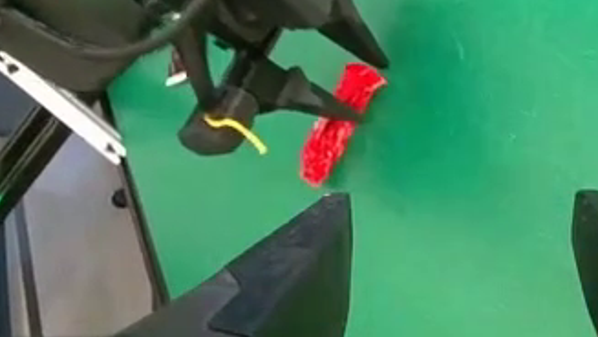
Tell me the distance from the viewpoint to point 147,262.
Depth: 21.8 inches.
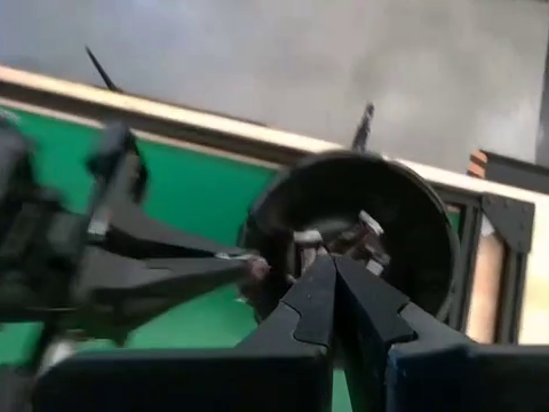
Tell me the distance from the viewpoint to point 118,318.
Depth: 7.4 inches.
